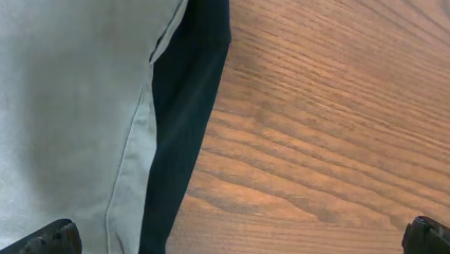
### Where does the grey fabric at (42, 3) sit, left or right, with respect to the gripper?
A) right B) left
B)

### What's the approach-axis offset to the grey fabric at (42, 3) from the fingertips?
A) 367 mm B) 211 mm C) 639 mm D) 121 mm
D)

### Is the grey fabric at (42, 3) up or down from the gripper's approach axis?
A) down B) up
B)

